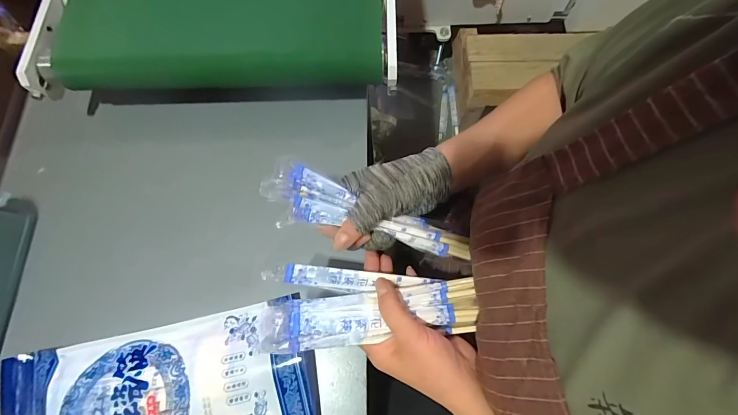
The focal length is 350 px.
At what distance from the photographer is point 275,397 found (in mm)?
346

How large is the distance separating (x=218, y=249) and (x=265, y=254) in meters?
0.069

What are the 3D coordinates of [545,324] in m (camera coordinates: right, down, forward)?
(0.114, 0.076, 0.228)

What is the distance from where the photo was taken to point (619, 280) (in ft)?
0.649

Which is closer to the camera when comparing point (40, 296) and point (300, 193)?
point (300, 193)

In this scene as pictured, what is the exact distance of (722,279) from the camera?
164 mm

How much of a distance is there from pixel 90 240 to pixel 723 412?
2.053 ft

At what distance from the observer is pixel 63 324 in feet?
1.508

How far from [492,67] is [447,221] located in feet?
1.926

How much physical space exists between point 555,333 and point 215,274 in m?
0.471

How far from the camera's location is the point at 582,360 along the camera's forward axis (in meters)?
0.208

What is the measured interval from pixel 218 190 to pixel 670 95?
1.645 feet

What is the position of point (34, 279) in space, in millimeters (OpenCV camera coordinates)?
(-424, 92, 446)

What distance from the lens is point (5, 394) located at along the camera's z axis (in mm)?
367

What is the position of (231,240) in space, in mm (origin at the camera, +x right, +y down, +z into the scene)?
(-209, 51, 537)

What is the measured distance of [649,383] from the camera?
0.182 metres

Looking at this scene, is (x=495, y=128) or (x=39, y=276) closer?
(x=495, y=128)

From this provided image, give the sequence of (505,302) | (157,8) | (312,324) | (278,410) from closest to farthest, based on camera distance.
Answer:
(505,302) < (312,324) < (278,410) < (157,8)

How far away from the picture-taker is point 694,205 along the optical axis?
17.9 cm

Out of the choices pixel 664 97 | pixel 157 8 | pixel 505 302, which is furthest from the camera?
pixel 157 8

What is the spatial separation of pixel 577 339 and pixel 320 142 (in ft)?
1.213

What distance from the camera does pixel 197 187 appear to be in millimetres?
505

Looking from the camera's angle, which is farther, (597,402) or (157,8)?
(157,8)
